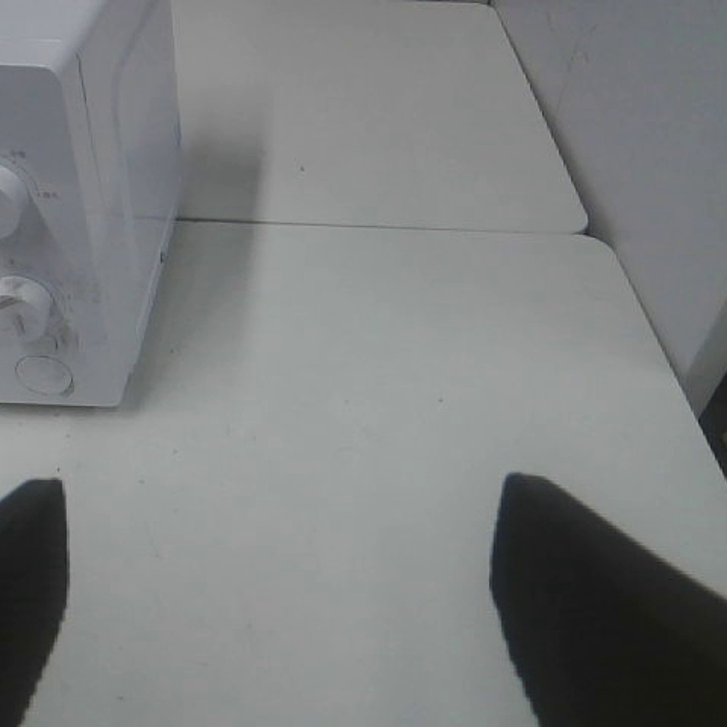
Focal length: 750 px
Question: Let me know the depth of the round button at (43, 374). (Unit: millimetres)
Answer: 489 millimetres.

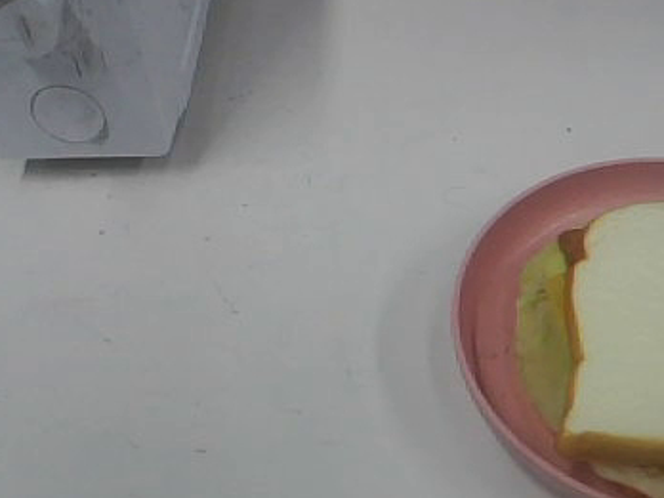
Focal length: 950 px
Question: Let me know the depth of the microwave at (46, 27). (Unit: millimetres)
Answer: 436 millimetres.

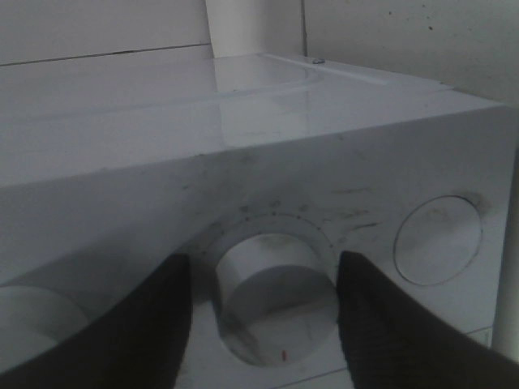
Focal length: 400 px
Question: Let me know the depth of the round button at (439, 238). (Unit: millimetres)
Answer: 146 millimetres.

